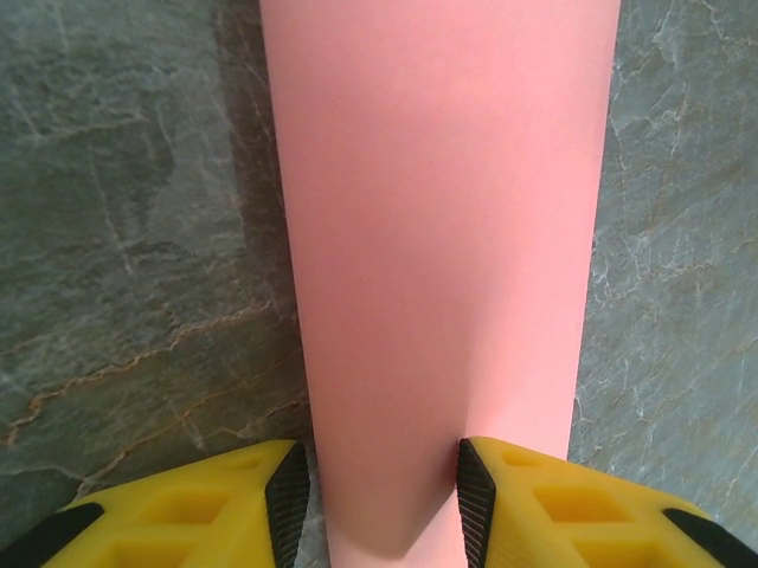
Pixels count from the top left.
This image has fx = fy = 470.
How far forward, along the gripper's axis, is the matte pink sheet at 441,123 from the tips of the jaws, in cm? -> 1.4
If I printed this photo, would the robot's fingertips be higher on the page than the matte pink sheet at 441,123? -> no
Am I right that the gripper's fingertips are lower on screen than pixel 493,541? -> no
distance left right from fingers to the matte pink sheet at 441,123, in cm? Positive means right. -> 1.0
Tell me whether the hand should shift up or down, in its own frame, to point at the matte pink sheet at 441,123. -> up
